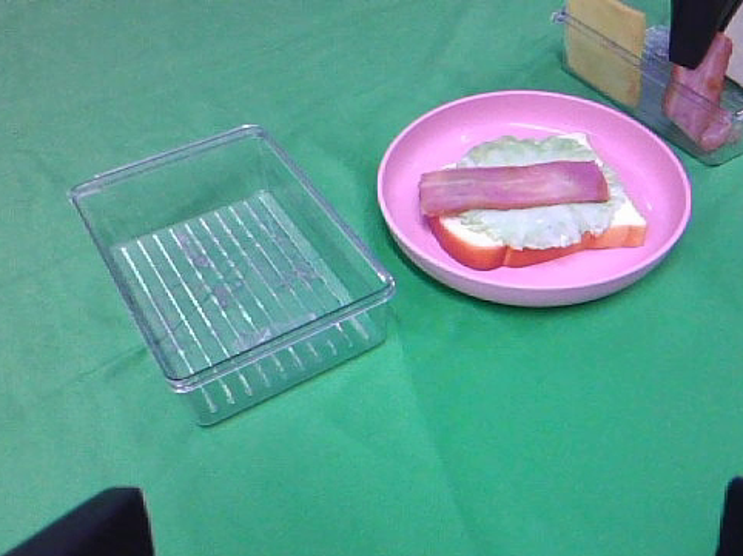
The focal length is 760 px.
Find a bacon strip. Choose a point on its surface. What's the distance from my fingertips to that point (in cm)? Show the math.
Where the fingertips would meet: at (432, 535), depth ≈ 12.1 cm
Bacon strip: at (452, 191), depth ≈ 50.7 cm
Forward = object depth - fingertip depth = 50.7 - 12.1 = 38.6 cm
Right of the fingertips ≈ 1.3 cm
Down from the fingertips ≈ -12.8 cm
Distance = √(forward² + right² + down²) = √(38.6² + 1.3² + (-12.8)²) = 40.7 cm
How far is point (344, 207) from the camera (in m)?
0.546
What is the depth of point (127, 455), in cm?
41.4
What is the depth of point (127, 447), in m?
0.416
